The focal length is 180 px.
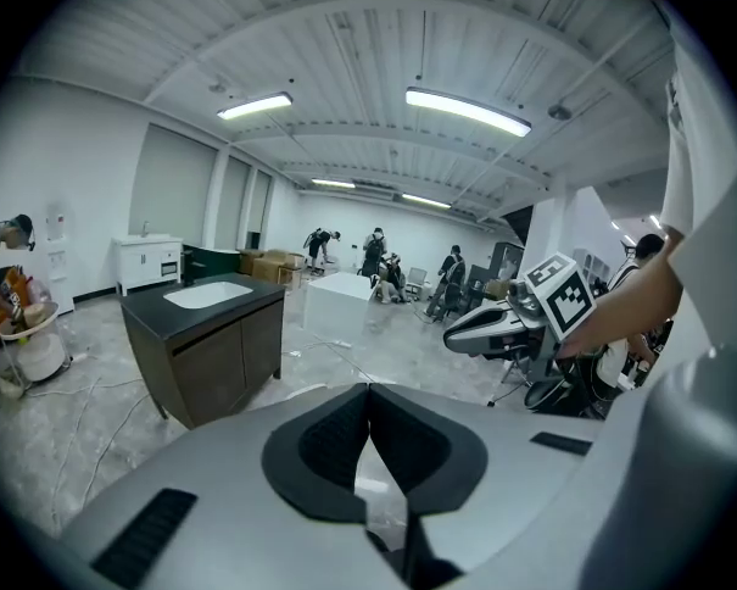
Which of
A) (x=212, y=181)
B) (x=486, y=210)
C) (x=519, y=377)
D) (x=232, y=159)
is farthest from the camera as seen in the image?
(x=486, y=210)

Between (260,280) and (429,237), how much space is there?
444.9 centimetres

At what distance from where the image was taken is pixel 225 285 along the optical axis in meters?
0.903

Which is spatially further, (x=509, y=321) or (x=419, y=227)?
(x=419, y=227)

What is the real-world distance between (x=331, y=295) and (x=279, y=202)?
4148mm

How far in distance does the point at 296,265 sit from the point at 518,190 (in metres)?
4.642

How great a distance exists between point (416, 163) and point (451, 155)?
2.542 ft

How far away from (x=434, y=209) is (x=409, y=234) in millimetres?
926

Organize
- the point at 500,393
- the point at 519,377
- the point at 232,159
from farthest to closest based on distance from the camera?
the point at 232,159, the point at 519,377, the point at 500,393

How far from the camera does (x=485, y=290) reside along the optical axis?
10.821 ft

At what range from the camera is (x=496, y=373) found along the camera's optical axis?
2024 mm

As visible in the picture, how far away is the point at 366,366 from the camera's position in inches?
68.88

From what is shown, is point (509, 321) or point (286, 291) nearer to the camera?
point (509, 321)

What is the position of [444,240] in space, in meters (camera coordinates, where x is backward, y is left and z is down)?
(-4.613, -2.005, -1.447)

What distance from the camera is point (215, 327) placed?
598 millimetres

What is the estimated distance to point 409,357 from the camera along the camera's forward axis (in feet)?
6.780

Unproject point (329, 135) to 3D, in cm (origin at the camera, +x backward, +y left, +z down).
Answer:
(-223.6, 57.8, -238.0)

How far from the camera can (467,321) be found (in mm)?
248

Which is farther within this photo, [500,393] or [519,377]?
[519,377]

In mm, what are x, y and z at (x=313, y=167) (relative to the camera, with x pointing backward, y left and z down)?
(-3870, 1320, -3088)

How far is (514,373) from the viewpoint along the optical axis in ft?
6.739

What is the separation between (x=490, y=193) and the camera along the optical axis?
3282 millimetres

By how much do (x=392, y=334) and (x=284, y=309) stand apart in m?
1.610
